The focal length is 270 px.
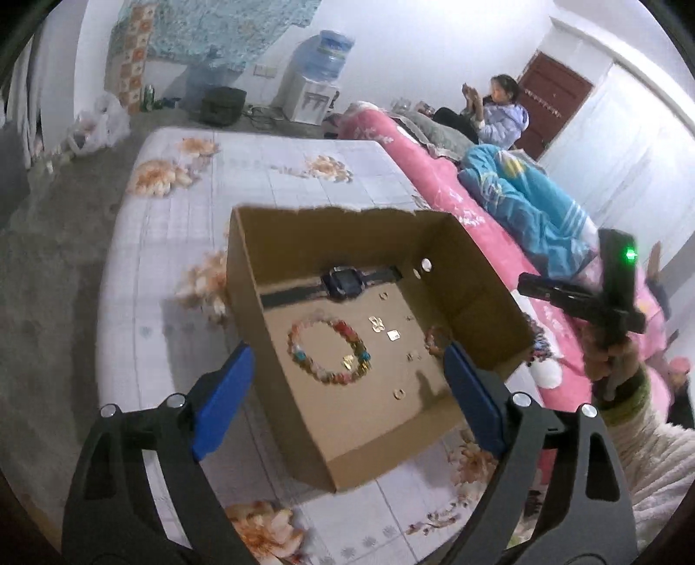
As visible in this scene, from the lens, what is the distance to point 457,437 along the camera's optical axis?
27.4cm

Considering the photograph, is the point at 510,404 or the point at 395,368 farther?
the point at 395,368

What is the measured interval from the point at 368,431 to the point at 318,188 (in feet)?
1.300

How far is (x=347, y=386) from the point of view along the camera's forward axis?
0.263 meters

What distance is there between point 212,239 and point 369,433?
29.1 cm

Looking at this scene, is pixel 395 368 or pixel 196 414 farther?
pixel 395 368

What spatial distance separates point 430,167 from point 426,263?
37.5cm

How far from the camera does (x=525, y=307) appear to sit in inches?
18.10

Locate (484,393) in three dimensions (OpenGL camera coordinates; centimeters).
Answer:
(4.5, -3.9, -7.6)

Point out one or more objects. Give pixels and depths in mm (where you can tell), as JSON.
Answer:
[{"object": "open cardboard box", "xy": [456, 261], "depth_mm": 364}, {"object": "pink quilt", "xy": [435, 174], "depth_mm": 640}, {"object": "white flowered sheet", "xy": [261, 174], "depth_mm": 424}, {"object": "person", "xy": [499, 113], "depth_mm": 1353}, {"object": "water dispenser", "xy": [312, 83]}, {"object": "reddish bracelet", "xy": [435, 337]}]

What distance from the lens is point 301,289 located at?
31.0 cm

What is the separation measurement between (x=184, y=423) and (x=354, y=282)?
28.3cm

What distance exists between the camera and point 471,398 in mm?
81

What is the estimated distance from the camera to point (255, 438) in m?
0.197

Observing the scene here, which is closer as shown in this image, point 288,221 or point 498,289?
point 288,221

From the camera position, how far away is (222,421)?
0.075m

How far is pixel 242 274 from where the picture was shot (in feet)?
0.631

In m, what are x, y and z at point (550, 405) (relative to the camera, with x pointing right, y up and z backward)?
(0.379, -0.242, -0.352)
